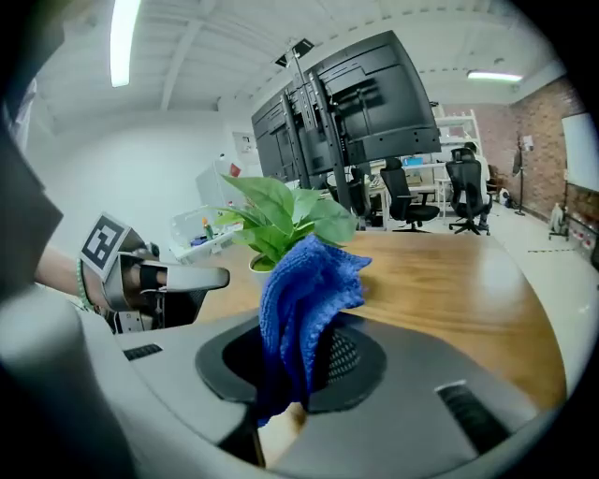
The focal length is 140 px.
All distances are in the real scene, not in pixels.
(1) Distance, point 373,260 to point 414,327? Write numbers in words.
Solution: eighteen centimetres
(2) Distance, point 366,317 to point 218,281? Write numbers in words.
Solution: twenty centimetres
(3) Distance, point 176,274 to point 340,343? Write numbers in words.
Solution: seventeen centimetres
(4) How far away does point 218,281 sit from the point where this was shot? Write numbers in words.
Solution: fifteen centimetres
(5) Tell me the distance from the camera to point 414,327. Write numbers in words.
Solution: thirteen centimetres
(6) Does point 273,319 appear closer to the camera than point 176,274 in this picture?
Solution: yes
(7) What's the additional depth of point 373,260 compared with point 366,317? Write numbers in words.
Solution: thirteen centimetres
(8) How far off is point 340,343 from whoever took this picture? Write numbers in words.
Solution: seven centimetres
